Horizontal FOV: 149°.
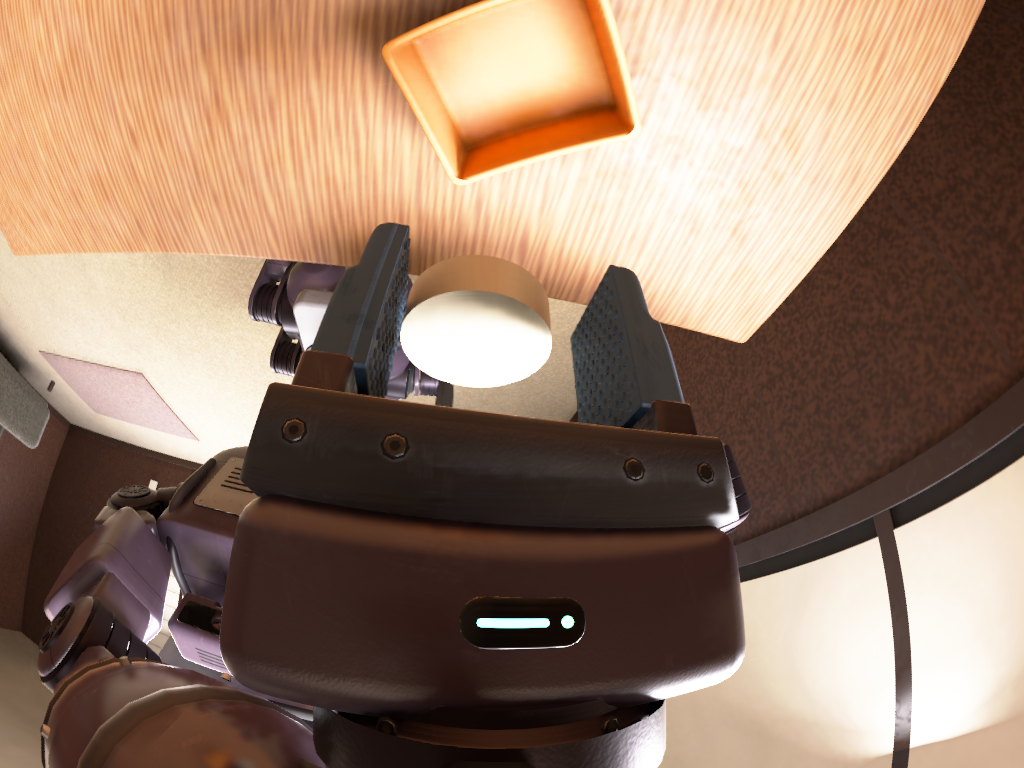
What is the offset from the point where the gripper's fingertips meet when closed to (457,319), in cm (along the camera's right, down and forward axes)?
(-1.5, 1.0, 0.5)

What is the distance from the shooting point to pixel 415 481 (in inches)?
2.36

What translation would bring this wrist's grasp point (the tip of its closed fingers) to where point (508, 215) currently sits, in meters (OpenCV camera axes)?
(0.000, -0.130, 0.228)

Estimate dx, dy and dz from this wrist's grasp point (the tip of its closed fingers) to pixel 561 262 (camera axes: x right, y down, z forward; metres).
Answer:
(0.056, -0.097, 0.276)

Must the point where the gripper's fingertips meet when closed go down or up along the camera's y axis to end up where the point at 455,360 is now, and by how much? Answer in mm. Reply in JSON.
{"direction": "down", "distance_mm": 23}

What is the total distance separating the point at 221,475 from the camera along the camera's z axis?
0.474 m

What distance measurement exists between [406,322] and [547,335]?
50 mm

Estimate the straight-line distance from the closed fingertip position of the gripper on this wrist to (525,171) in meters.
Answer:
0.245

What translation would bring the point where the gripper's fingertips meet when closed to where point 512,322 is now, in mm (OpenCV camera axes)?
(4, 11, 6)

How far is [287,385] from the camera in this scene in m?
0.063

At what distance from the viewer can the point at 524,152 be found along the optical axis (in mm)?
248

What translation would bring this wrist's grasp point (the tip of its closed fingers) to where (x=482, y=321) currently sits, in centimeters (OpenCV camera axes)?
(-0.6, 1.1, 0.6)

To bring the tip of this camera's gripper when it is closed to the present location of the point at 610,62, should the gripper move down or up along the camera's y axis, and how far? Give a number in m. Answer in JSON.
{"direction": "up", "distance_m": 0.185}

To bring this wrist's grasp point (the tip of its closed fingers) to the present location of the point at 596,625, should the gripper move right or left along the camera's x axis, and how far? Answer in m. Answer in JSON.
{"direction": "right", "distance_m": 0.017}

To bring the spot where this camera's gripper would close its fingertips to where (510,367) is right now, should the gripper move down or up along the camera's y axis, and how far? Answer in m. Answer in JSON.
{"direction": "down", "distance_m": 0.026}

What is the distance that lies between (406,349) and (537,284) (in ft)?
0.180

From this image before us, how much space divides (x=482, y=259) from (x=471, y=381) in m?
0.054

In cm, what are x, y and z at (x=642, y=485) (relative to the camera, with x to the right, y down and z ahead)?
(2.4, 1.9, 6.9)

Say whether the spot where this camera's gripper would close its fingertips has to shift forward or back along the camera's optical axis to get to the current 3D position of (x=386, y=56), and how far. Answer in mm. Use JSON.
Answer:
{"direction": "forward", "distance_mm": 47}

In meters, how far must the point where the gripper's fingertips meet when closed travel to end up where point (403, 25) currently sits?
0.258
